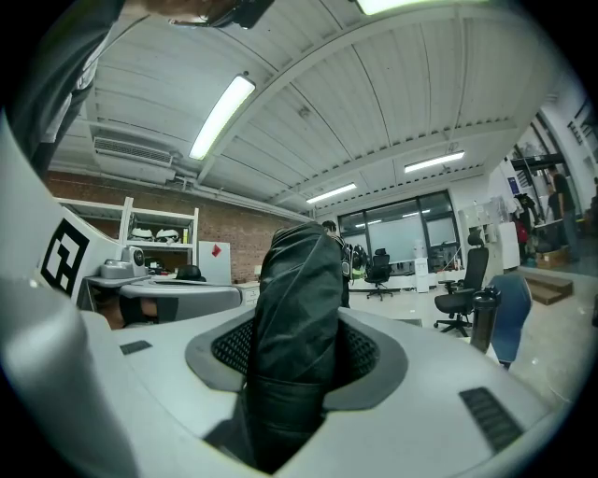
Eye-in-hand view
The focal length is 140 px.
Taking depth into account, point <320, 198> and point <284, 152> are 1.43 m apart.
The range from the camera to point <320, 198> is 3.28 m.
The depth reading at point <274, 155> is 2.23 m.
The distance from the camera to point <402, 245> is 3.57 m.
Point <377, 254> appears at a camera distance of 3.60 m.
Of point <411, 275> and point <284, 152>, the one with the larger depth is point <411, 275>.
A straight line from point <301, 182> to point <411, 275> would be 3.79 m long.
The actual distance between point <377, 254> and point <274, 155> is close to 3.51 m.
